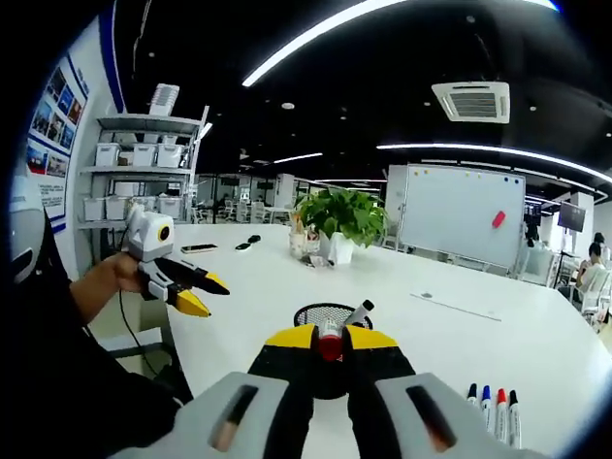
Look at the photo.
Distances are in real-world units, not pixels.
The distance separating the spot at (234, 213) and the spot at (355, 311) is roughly 6.301 metres.
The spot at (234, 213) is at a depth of 6.066 metres.
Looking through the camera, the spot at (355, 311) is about 0.228 metres away.
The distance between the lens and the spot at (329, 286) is 0.560 metres.
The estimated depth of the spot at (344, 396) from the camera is 0.186 metres.
